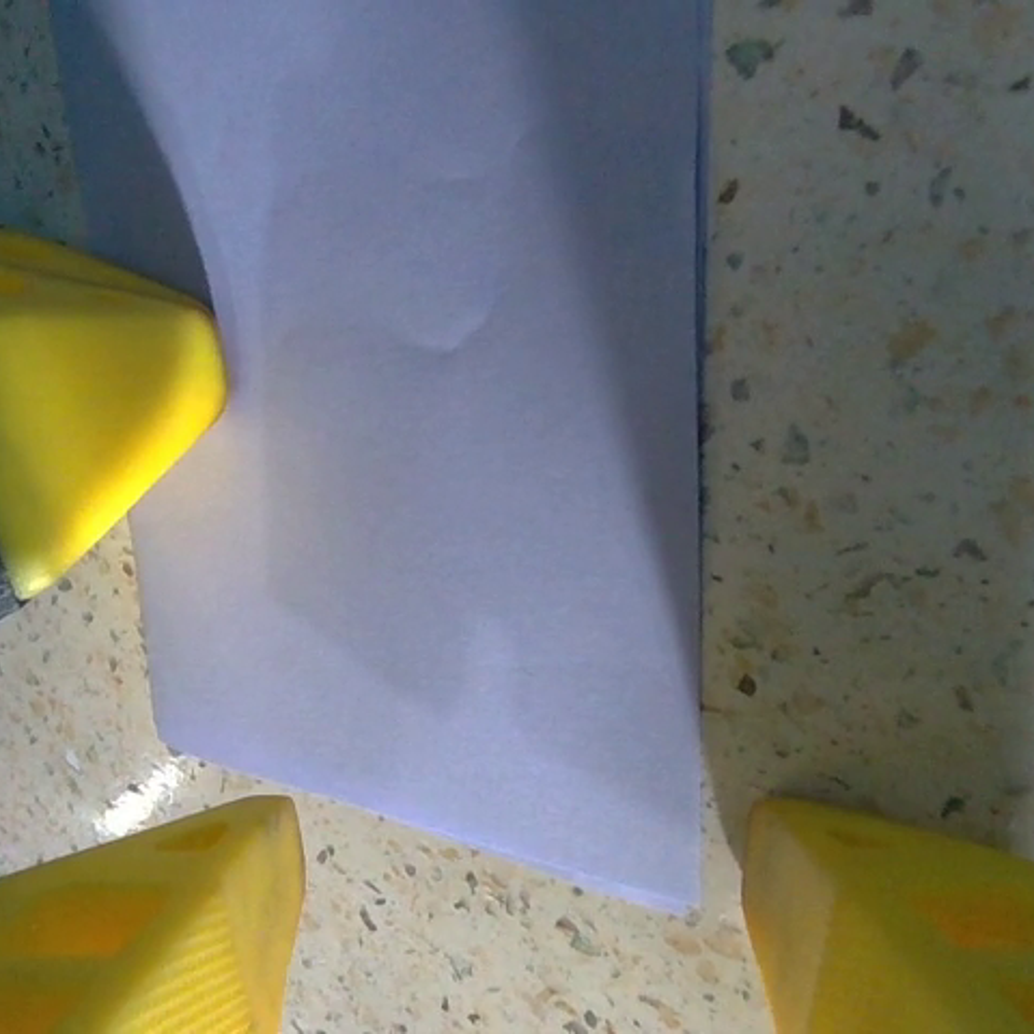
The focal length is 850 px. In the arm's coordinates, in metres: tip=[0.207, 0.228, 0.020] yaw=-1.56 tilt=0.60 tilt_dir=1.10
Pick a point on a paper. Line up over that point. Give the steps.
Paper: at (416, 569)
Going straight down, the gripper lands at: (575, 789)
Error right in the image ≈ -0.023 m
Error up in the image ≈ 0.025 m
Image right, in the arm's axes = (cos(yaw), sin(yaw)) = (cos(-1.56), sin(-1.56)) = (0.011, -1.000)
Image up, in the arm's axes = (-sin(yaw), cos(yaw)) = (1.000, 0.011)
Move = error right · image right + error up · image up = -0.023 · (0.011, -1.000) + 0.025 · (1.000, 0.011) = (0.025, 0.023) m
New position = tip + move = (0.207, 0.228) + (0.025, 0.023) = (0.232, 0.251) m
Length of the move = √(0.025² + 0.023²) = 0.034 m
Lined up already (within 0.02 m)? 0.034 ≥ 0.02, so no
